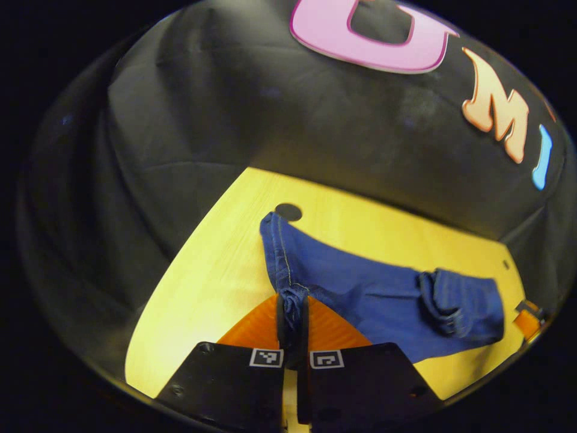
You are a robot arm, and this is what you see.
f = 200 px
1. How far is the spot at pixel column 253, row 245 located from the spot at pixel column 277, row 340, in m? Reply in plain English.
distance from the spot at pixel column 253, row 245 to the spot at pixel column 277, row 340 is roughly 0.226 m
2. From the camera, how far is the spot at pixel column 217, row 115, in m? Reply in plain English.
The spot at pixel column 217, row 115 is at a depth of 0.350 m.
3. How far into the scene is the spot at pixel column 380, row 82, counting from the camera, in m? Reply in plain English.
Relative to the camera, the spot at pixel column 380, row 82 sits at a depth of 0.229 m.
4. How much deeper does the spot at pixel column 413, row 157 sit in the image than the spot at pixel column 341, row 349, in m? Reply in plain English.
From the viewpoint, the spot at pixel column 413, row 157 is farther than the spot at pixel column 341, row 349 by approximately 0.260 m.
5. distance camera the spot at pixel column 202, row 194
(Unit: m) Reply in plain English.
Looking through the camera, the spot at pixel column 202, row 194 is about 0.519 m away.
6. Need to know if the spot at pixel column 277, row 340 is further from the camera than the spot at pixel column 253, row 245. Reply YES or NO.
NO
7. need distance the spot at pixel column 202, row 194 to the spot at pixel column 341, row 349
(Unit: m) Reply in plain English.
The actual distance between the spot at pixel column 202, row 194 and the spot at pixel column 341, row 349 is close to 0.549 m.
